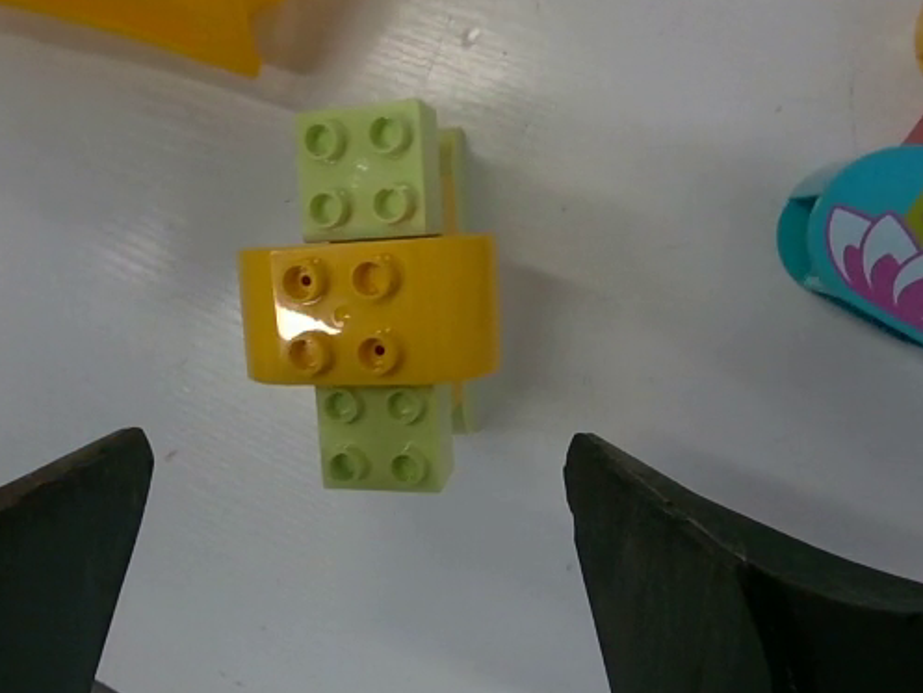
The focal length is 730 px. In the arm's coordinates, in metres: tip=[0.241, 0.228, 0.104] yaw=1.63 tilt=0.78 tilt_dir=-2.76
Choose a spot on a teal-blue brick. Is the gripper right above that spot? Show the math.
Teal-blue brick: pixel (877, 261)
Spot straight below the gripper: (397, 416)
Offset right in the image ≈ 0.108 m
Offset up in the image ≈ 0.038 m
Image right, in the arm's axes = (cos(yaw), sin(yaw)) = (cos(1.63), sin(1.63)) = (-0.059, 0.998)
Image up, in the arm's axes = (-sin(yaw), cos(yaw)) = (-0.998, -0.059)
Move = offset right × image right + offset up × image up = 0.108 × (-0.059, 0.998) + 0.038 × (-0.998, -0.059) = (-0.044, 0.106) m
Goal = tip + move = (0.241, 0.228) + (-0.044, 0.106) = (0.197, 0.334) m
Distance to move = √((-0.044)² + 0.106²) = 0.115 m
Lined up (within 0.02 m)? 0.115 ≥ 0.02, so no
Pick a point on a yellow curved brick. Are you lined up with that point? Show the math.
Yellow curved brick: pixel (366, 307)
Spot straight below the gripper: (397, 416)
Offset right in the image ≈ -0.003 m
Offset up in the image ≈ 0.027 m
Image right, in the arm's axes = (cos(yaw), sin(yaw)) = (cos(1.63), sin(1.63)) = (-0.059, 0.998)
Image up, in the arm's axes = (-sin(yaw), cos(yaw)) = (-0.998, -0.059)
Move = offset right × image right + offset up × image up = -0.003 × (-0.059, 0.998) + 0.027 × (-0.998, -0.059) = (-0.027, -0.005) m
Goal = tip + move = (0.241, 0.228) + (-0.027, -0.005) = (0.214, 0.223) m
Distance to move = √((-0.027)² + (-0.005)²) = 0.027 m
Lined up (within 0.02 m)? 0.027 ≥ 0.02, so no
